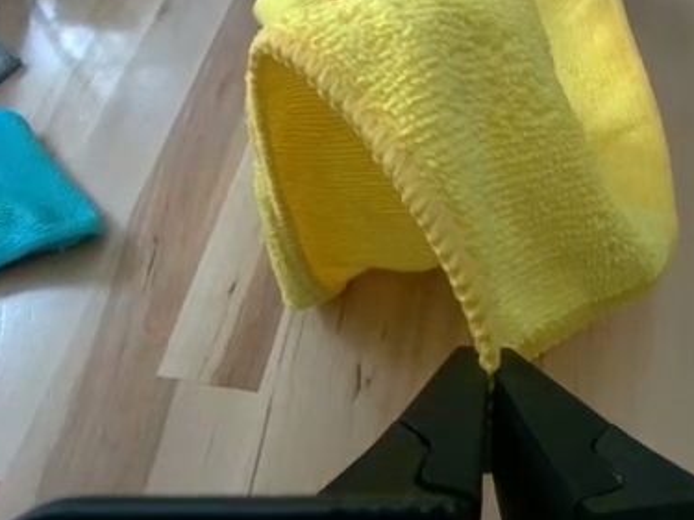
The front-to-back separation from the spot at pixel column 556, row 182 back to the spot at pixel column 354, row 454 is 8.5 cm.
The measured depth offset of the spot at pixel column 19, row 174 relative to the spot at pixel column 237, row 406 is 7.8 cm.
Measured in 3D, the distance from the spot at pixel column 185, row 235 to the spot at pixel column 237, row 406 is 8.6 cm.
